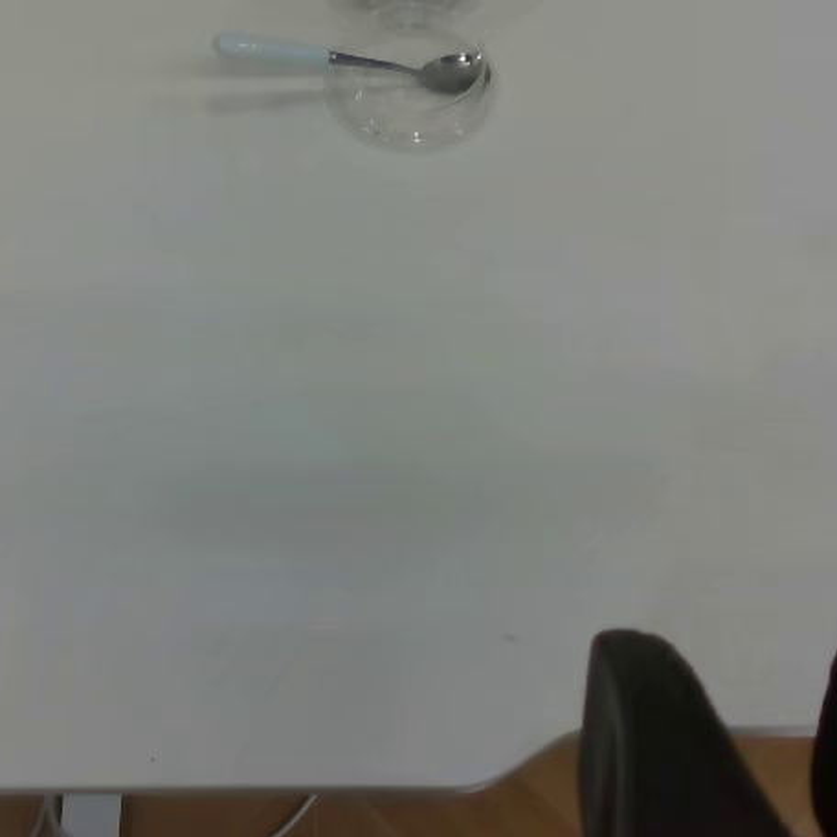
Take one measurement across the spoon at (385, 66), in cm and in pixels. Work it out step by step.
True size ≈ 14.3 cm
Edge pixels: (218, 52), (479, 75)
Size in pixels = √((479 − 218)² + (75 − 52)²) = 262 px
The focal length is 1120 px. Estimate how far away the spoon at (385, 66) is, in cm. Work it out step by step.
Distance from the camera = focal length × true size ÷ size in pixels = 1120 × 14.3 ÷ 262 = 61.1 cm
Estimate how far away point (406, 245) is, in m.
0.568
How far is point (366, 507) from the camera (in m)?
0.510
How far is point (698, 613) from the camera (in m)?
0.494
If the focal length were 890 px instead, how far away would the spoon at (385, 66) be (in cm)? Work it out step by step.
Distance from the camera = focal length × true size ÷ size in pixels = 890 × 14.3 ÷ 262 = 48.6 cm
